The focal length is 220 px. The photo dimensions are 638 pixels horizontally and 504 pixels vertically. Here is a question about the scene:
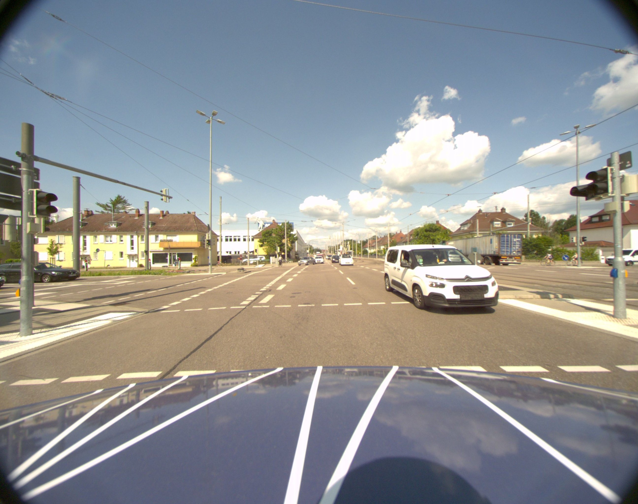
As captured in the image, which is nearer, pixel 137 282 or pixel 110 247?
pixel 137 282

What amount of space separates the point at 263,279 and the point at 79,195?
1838 centimetres

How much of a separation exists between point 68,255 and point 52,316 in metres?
48.0

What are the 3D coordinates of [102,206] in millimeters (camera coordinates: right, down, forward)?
(-51072, -11339, 52481)

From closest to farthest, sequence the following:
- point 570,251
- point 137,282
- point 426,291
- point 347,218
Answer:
1. point 426,291
2. point 137,282
3. point 347,218
4. point 570,251

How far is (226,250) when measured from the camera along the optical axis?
246 ft

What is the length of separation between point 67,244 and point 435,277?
2271 inches

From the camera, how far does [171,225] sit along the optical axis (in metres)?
41.3

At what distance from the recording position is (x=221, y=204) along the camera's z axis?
38.9 meters

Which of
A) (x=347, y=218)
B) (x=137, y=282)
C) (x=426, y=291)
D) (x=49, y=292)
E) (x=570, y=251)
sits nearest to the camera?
(x=426, y=291)

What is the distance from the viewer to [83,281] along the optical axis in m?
17.2

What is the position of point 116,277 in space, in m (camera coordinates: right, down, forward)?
(-16.98, 1.95, 18.64)

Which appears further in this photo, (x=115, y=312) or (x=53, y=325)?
(x=115, y=312)

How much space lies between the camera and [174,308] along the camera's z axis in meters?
7.89

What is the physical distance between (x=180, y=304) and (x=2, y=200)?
6.44 meters

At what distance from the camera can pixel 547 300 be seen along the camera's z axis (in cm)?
661

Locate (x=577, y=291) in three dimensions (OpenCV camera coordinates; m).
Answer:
(9.79, 1.42, 8.54)

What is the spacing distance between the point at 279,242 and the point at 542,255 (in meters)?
47.3

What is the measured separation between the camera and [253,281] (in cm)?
1423

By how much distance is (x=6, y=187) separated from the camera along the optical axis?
7.48 m

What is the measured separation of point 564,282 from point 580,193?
30.7 ft

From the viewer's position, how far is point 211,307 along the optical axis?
7741mm

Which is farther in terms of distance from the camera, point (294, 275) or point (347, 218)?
point (347, 218)
